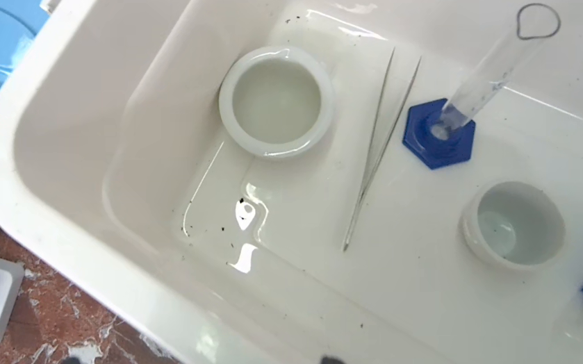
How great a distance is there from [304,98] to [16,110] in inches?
7.65

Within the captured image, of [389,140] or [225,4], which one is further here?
[389,140]

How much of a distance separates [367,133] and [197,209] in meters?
0.12

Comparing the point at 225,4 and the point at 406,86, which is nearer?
the point at 225,4

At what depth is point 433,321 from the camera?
11.74 inches

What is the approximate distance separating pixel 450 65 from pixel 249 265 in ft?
0.59

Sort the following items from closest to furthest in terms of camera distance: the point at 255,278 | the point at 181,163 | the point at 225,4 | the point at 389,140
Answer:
the point at 225,4 < the point at 181,163 < the point at 255,278 < the point at 389,140

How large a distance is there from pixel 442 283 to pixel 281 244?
93 mm

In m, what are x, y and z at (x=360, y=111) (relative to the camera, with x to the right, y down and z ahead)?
(0.043, -0.045, 0.325)

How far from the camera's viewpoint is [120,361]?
28.7 cm

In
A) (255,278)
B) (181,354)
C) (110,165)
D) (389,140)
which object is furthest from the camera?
(389,140)

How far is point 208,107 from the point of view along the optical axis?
0.930 feet

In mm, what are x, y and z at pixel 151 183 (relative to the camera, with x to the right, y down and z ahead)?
(-77, 1, 250)

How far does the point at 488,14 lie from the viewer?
0.29 m

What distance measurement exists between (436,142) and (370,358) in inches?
4.93

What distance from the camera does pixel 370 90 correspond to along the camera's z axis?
32.9 cm

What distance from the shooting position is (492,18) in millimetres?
287

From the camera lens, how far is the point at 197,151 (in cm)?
29.4

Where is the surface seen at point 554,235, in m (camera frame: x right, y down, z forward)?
(0.130, 0.022, 0.280)

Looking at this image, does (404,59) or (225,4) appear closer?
(225,4)

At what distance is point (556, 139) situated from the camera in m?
0.33

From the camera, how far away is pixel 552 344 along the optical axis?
0.30 meters

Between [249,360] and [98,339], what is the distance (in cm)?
20.1
